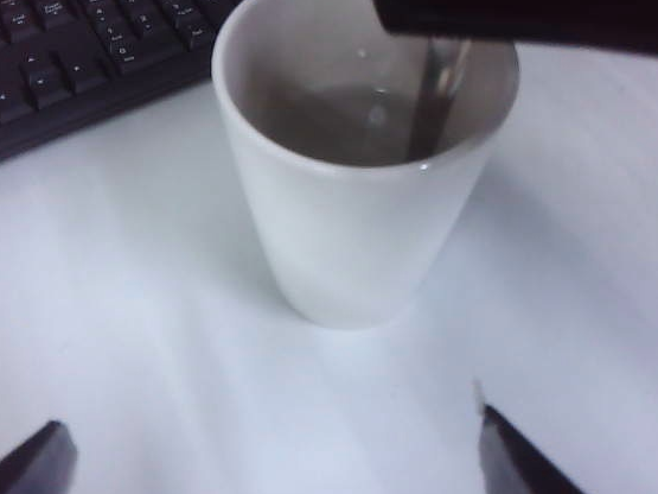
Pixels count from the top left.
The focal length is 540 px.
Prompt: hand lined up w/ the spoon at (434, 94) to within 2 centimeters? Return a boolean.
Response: false

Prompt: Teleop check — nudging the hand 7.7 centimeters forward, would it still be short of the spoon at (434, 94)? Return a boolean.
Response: true

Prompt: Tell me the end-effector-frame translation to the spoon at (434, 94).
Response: 4.4 centimeters right, 2.9 centimeters up and 10.8 centimeters forward

